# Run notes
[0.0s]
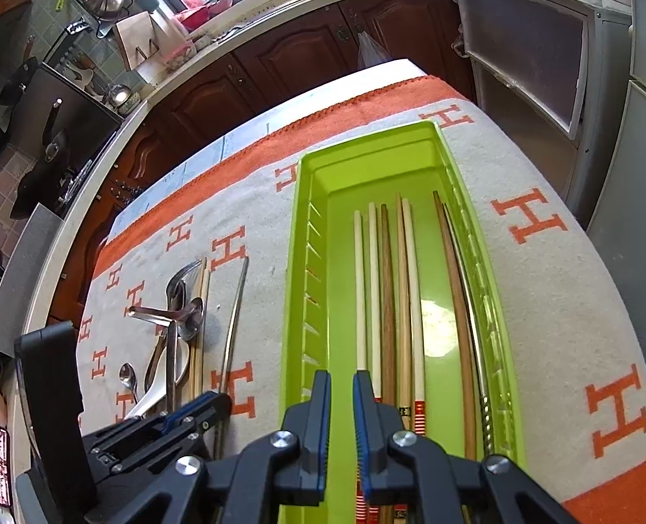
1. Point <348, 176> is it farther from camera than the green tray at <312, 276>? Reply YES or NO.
YES
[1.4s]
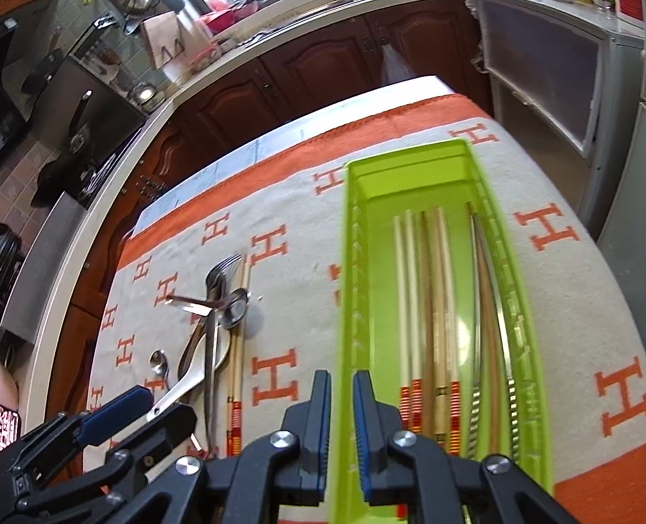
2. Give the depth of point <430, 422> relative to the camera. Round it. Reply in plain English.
The distance between the lens and point <430, 422> is 16cm.
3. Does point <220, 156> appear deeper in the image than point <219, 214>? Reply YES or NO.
YES
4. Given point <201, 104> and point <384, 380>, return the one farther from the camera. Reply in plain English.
Between point <384, 380> and point <201, 104>, the one that lies farther from the camera is point <201, 104>.
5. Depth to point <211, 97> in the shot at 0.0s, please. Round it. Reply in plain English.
Along the camera's viewing axis, point <211, 97> in the shot at 0.0s is 92cm out.
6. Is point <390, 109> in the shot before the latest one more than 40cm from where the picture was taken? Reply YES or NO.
NO
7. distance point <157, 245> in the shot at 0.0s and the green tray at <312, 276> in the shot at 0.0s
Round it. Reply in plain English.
Point <157, 245> in the shot at 0.0s and the green tray at <312, 276> in the shot at 0.0s sit about 30cm from each other.
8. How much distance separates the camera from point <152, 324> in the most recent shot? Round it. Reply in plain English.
From the look of it, point <152, 324> in the most recent shot is 36cm from the camera.
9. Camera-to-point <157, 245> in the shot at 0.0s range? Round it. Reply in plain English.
Point <157, 245> in the shot at 0.0s has a depth from the camera of 39cm.
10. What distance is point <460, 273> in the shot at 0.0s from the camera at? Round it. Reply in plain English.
The image puts point <460, 273> in the shot at 0.0s at a depth of 19cm.
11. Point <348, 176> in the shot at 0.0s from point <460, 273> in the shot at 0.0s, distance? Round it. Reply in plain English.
A string stretched from point <348, 176> in the shot at 0.0s to point <460, 273> in the shot at 0.0s would measure 13cm.
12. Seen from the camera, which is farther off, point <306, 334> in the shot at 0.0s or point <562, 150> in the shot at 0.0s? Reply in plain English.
Of point <306, 334> in the shot at 0.0s and point <562, 150> in the shot at 0.0s, the more distant from the viewpoint is point <562, 150> in the shot at 0.0s.
